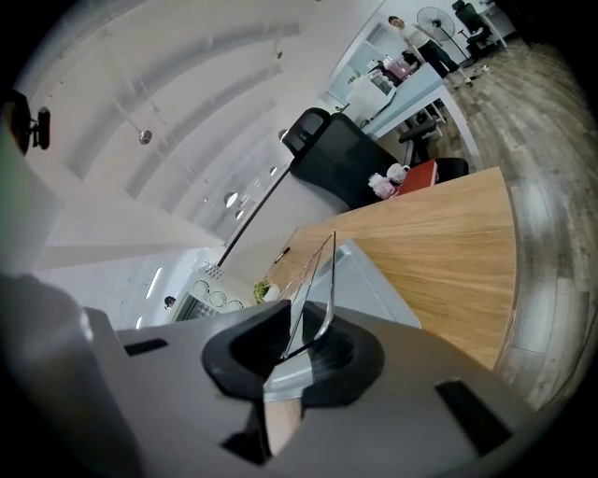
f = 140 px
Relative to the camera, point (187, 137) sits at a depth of 236.1 cm.
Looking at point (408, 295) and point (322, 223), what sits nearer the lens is point (408, 295).
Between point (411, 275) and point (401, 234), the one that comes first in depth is point (411, 275).
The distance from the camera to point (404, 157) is 130.4 cm.
